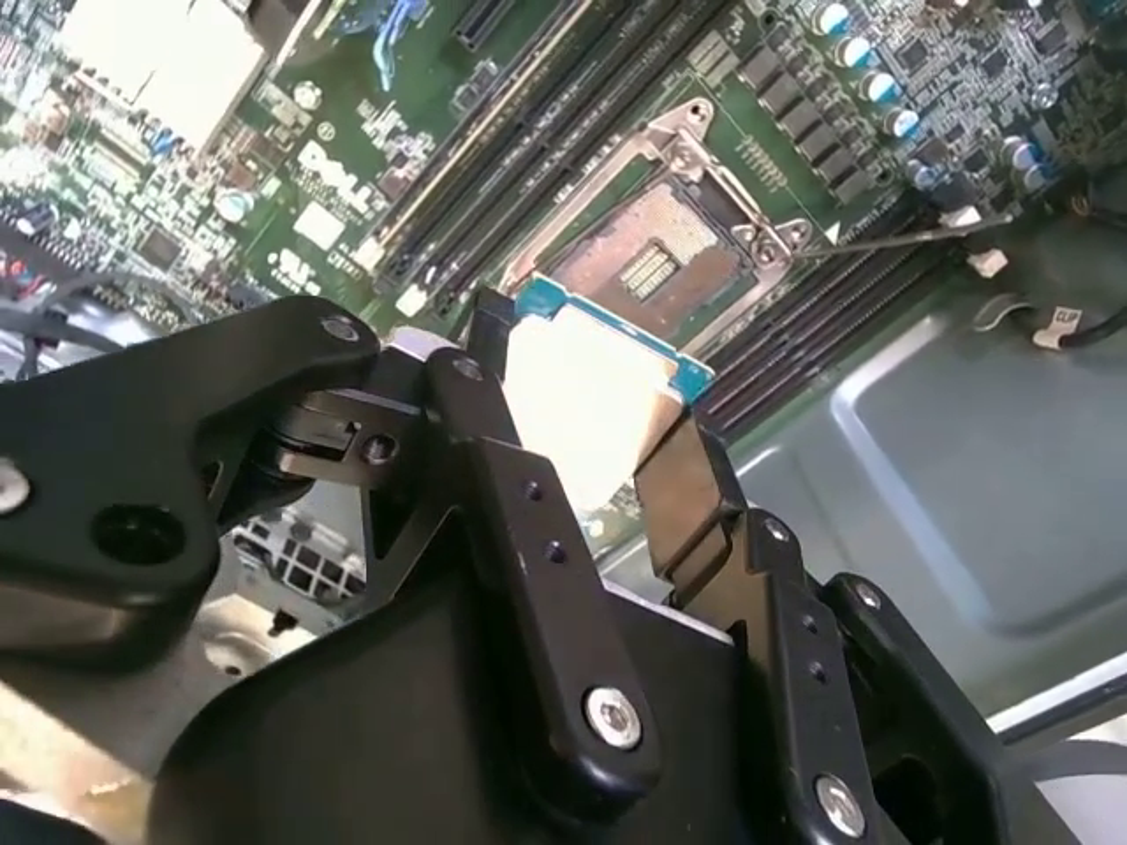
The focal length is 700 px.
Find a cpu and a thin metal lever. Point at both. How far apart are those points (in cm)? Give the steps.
Cpu: pixel (590, 396), depth ≈ 15.0 cm
Thin metal lever: pixel (920, 236), depth ≈ 20.4 cm
Offset in the image plane ≈ 11.1 cm
Depth offset = 20.4 - 15.0 = 5.4 cm
Total distance = √(offset in the image plane² + depth offset²) = √(11.1² + 5.4²) = 12.3 cm
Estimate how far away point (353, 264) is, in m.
0.249
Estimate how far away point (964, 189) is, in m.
0.230
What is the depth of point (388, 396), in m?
0.108
